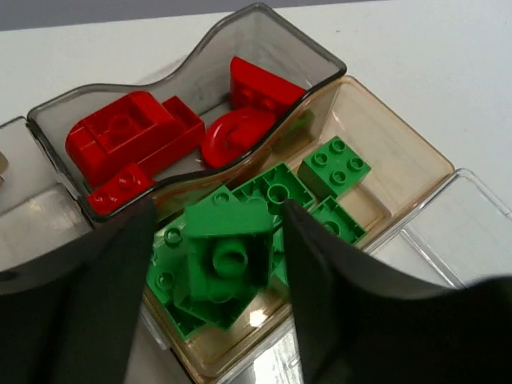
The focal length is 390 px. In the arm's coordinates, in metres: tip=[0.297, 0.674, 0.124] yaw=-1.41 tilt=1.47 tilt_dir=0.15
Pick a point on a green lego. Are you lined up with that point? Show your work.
Green lego: pixel (330, 171)
Spot straight below the gripper: (217, 208)
Offset right in the picture ≈ 0.071 m
Offset up in the picture ≈ 0.062 m
Picture right, in the arm's axes = (cos(yaw), sin(yaw)) = (cos(-1.41), sin(-1.41)) = (0.160, -0.987)
Picture up, in the arm's axes = (-sin(yaw), cos(yaw)) = (0.987, 0.160)
Move = offset right × picture right + offset up × picture up = 0.071 × (0.160, -0.987) + 0.062 × (0.987, 0.160) = (0.073, -0.060) m
New position = tip + move = (0.297, 0.674) + (0.073, -0.060) = (0.370, 0.614) m
Length of the move = √(0.073² + (-0.060)²) = 0.094 m
Lined up (within 0.02 m)? 0.094 ≥ 0.02, so no
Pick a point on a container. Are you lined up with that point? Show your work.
Container: pixel (459, 238)
Spot straight below the gripper: (217, 208)
Offset right in the picture ≈ 0.159 m
Offset up in the picture ≈ 0.031 m, ignoring height (the point only appears below the landing spot because of the viewpoint)
Picture right, in the arm's axes = (cos(yaw), sin(yaw)) = (cos(-1.41), sin(-1.41)) = (0.160, -0.987)
Picture up, in the arm's axes = (-sin(yaw), cos(yaw)) = (0.987, 0.160)
Move = offset right × picture right + offset up × picture up = 0.159 × (0.160, -0.987) + 0.031 × (0.987, 0.160) = (0.056, -0.152) m
New position = tip + move = (0.297, 0.674) + (0.056, -0.152) = (0.353, 0.522) m
Length of the move = √(0.056² + (-0.152)²) = 0.162 m
Lined up (within 0.02 m)? 0.162 ≥ 0.02, so no
